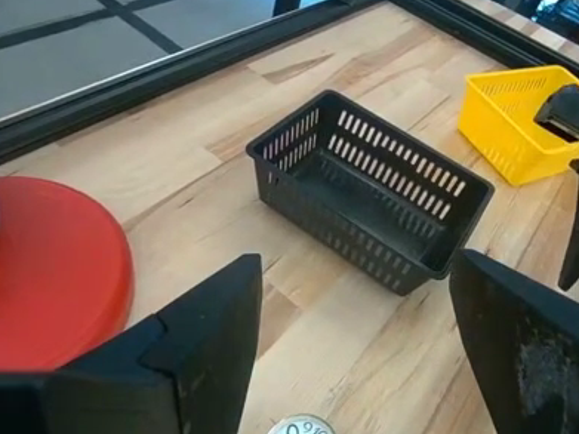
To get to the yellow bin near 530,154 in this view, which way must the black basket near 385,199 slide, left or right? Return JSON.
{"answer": "right"}
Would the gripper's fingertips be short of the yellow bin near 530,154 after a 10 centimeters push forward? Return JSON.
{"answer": true}
